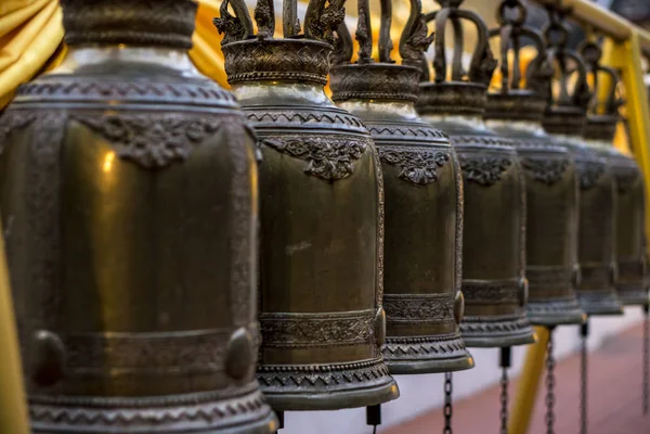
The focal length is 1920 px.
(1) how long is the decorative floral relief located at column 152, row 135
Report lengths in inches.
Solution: 6.2 inches
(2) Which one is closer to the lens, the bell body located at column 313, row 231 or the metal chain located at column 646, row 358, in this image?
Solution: The bell body
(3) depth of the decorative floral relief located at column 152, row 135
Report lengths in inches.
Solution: 82.5 inches
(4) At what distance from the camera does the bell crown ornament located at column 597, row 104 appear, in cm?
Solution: 379.4 centimeters
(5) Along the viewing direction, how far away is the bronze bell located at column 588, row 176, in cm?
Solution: 333.7 centimeters
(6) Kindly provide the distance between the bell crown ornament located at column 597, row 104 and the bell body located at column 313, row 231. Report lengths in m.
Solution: 1.577 meters
